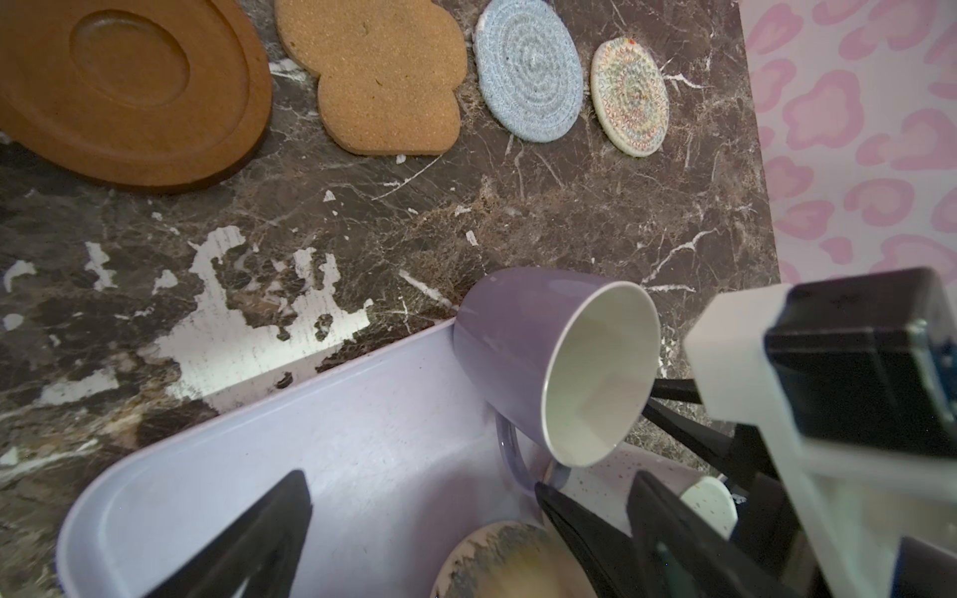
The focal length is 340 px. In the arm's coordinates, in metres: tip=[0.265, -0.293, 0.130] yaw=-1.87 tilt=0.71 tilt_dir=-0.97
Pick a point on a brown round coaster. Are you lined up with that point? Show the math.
Brown round coaster: pixel (137, 83)
Where the gripper would land, going straight down: (367, 404)
Error right in the picture ≈ -0.106 m
Error up in the picture ≈ 0.148 m
Picture right, in the arm's axes = (cos(yaw), sin(yaw)) = (cos(-1.87), sin(-1.87)) = (-0.295, -0.956)
Picture up, in the arm's axes = (-sin(yaw), cos(yaw)) = (0.956, -0.295)
Move = error right × picture right + error up × picture up = -0.106 × (-0.295, -0.956) + 0.148 × (0.956, -0.295) = (0.173, 0.058) m
Goal = tip + move = (0.265, -0.293) + (0.173, 0.058) = (0.438, -0.235) m
Length of the move = √(0.173² + 0.058²) = 0.182 m
Lined up (within 0.02 m)? 0.182 ≥ 0.02, so no
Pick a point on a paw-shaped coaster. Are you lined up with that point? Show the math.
Paw-shaped coaster: pixel (384, 51)
Where the gripper would land, going straight down: (367, 404)
Error right in the picture ≈ 0.006 m
Error up in the picture ≈ 0.203 m
Picture right, in the arm's axes = (cos(yaw), sin(yaw)) = (cos(-1.87), sin(-1.87)) = (-0.295, -0.956)
Picture up, in the arm's axes = (-sin(yaw), cos(yaw)) = (0.956, -0.295)
Move = error right × picture right + error up × picture up = 0.006 × (-0.295, -0.956) + 0.203 × (0.956, -0.295) = (0.192, -0.066) m
Goal = tip + move = (0.265, -0.293) + (0.192, -0.066) = (0.457, -0.359) m
Length of the move = √(0.192² + (-0.066)²) = 0.203 m
Lined up (within 0.02 m)? 0.203 ≥ 0.02, so no
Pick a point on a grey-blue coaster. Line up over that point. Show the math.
Grey-blue coaster: pixel (526, 55)
Where the gripper would land, going straight down: (367, 404)
Error right in the picture ≈ 0.115 m
Error up in the picture ≈ 0.238 m
Picture right, in the arm's axes = (cos(yaw), sin(yaw)) = (cos(-1.87), sin(-1.87)) = (-0.295, -0.956)
Picture up, in the arm's axes = (-sin(yaw), cos(yaw)) = (0.956, -0.295)
Move = error right × picture right + error up × picture up = 0.115 × (-0.295, -0.956) + 0.238 × (0.956, -0.295) = (0.194, -0.180) m
Goal = tip + move = (0.265, -0.293) + (0.194, -0.180) = (0.459, -0.473) m
Length of the move = √(0.194² + (-0.180)²) = 0.265 m
Lined up before the move (within 0.02 m)? 0.265 ≥ 0.02, so no
